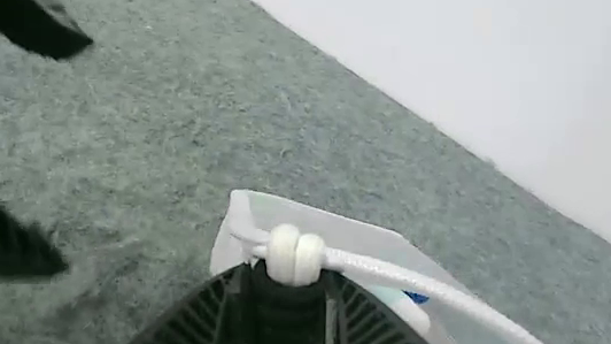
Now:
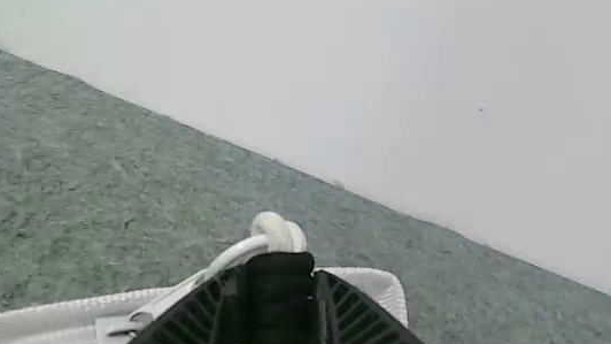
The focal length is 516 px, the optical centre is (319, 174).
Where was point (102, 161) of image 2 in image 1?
[271, 90]
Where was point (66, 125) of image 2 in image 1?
[244, 49]
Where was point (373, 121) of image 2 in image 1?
[547, 104]
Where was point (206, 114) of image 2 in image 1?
[371, 63]
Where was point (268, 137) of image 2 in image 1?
[427, 98]
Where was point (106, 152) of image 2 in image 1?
[275, 82]
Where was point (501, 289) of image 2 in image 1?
out of view
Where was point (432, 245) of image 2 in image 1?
[579, 249]
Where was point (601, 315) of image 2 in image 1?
out of view
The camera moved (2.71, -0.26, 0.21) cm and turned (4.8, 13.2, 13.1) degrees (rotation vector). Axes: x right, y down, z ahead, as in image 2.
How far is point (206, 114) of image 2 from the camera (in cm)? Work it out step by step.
Match in image 1: (371, 63)
Lens distortion: small
With the camera's turn undone = (371, 63) rotated by (-4.8, -13.2, -13.1) degrees = (231, 111)
Shift in x = 231 - 206 = 25 px
Pixels from centre = 231 - 319 = -88 px
Depth = (focal length · move right - pixels from centre · move ahead) / shift = (516 · 2.71 - (-88) · 0.21) / 25 = (1398.36 - (-18.48)) / 25 = 1416.84 / 25 = 56.7 cm
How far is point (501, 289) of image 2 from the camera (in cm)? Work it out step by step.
Match in image 1: out of view, so can't triangulate
Depth by eye ≈ 50.0 cm
